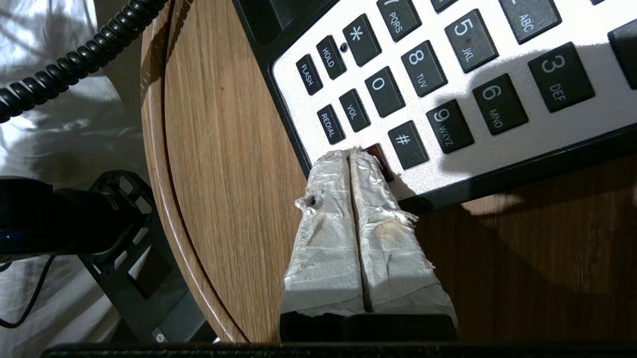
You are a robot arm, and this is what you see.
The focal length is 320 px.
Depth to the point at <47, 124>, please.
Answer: 16.1 in.
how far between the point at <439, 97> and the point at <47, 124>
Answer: 19.6 in.
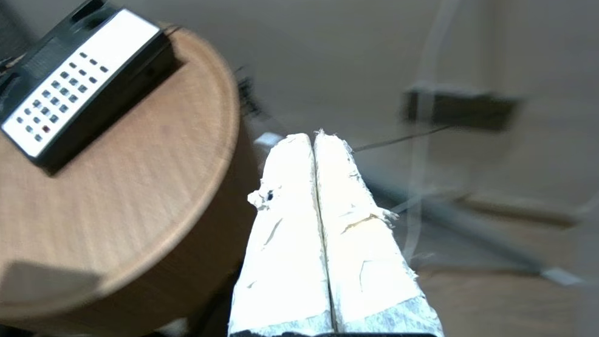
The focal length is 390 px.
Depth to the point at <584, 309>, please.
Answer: 31.4 in.
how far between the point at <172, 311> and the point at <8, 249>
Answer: 7.2 in.
